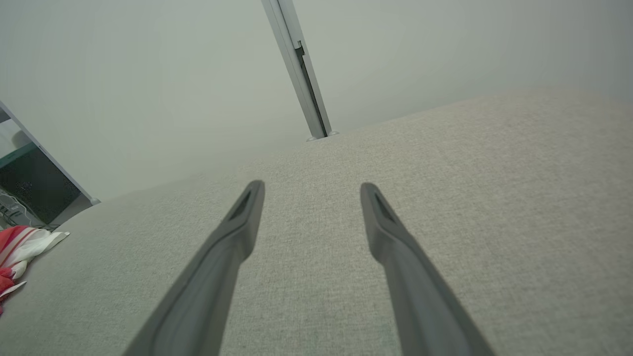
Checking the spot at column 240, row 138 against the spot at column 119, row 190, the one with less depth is the spot at column 240, row 138.
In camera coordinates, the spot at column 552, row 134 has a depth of 0.25m.
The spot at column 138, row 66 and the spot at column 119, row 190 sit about 0.54m from each other.
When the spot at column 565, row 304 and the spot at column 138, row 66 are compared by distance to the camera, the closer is the spot at column 565, row 304.
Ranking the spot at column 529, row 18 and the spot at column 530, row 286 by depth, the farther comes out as the spot at column 529, row 18.
